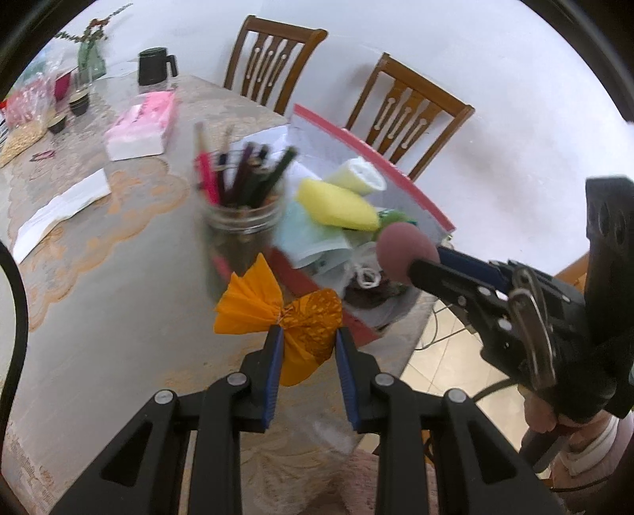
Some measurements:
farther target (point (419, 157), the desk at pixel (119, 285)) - point (419, 157)
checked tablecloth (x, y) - no checked tablecloth in view
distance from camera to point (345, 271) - 21.2 cm
